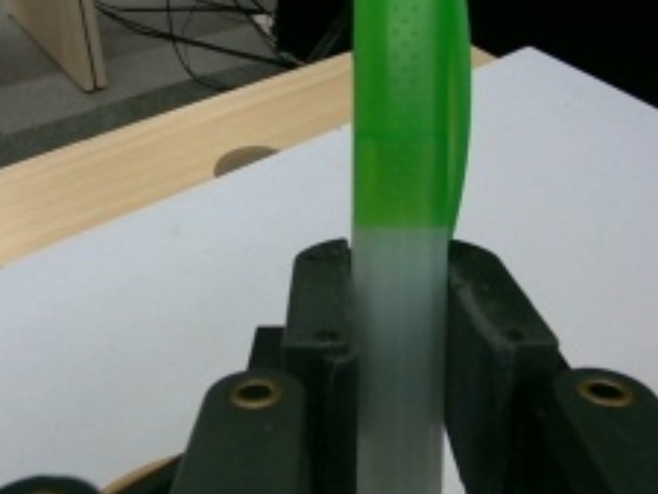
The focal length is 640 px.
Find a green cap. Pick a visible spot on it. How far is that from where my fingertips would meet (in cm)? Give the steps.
Where the fingertips would meet: at (392, 291), depth ≈ 11.4 cm
Green cap: at (410, 7), depth ≈ 8.8 cm
Forward = object depth − fingertip depth = 8.8 − 11.4 = -2.6 cm
Right of the fingertips ≈ 0.0 cm
Down from the fingertips ≈ -4.1 cm
Total distance = √(forward² + right² + down²) = √((-2.6)² + 0.0² + (-4.1)²) = 4.9 cm
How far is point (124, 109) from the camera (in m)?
1.604
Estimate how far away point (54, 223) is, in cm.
32.8
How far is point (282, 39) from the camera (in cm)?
160.8
